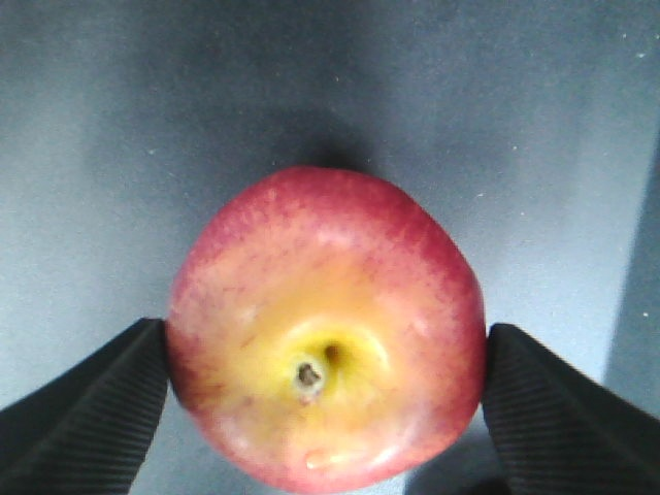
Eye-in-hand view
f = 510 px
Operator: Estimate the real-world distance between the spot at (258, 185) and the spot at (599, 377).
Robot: around 14.1 cm
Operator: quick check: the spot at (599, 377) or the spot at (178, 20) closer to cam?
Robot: the spot at (178, 20)
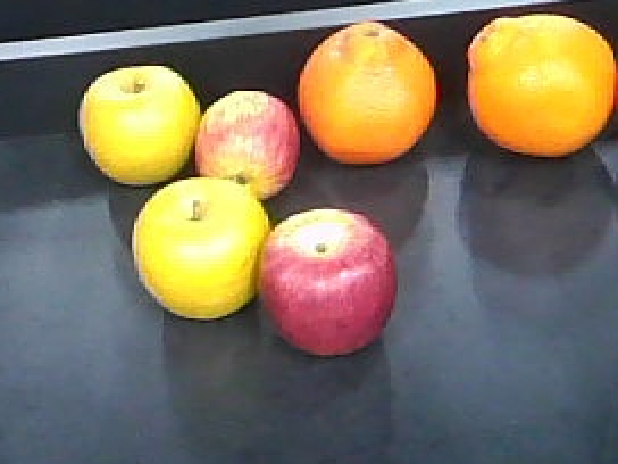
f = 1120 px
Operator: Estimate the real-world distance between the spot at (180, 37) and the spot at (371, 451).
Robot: around 33.6 cm
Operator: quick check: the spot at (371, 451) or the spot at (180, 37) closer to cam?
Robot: the spot at (371, 451)
